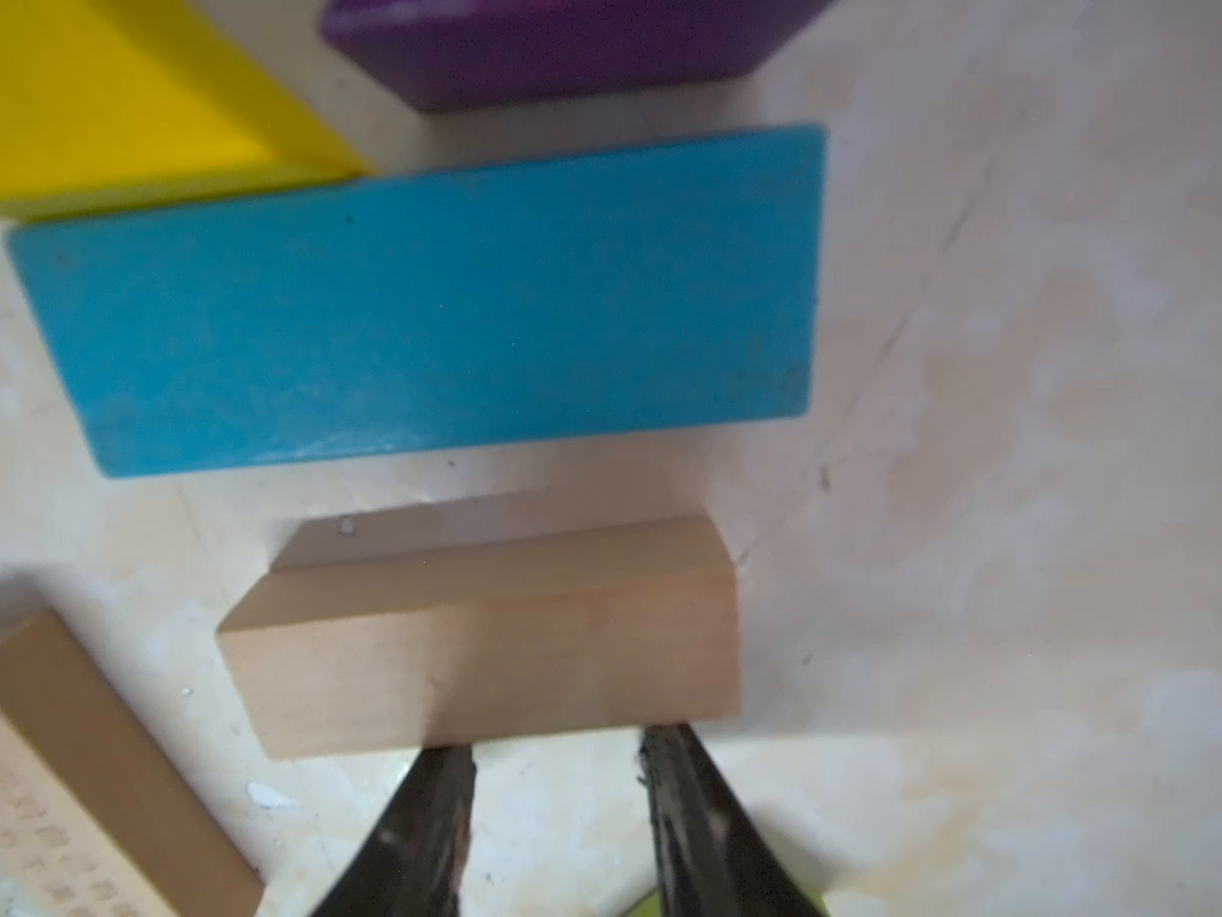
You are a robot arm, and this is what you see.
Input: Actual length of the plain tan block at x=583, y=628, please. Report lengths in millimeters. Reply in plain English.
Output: It measures roughly 75 mm.
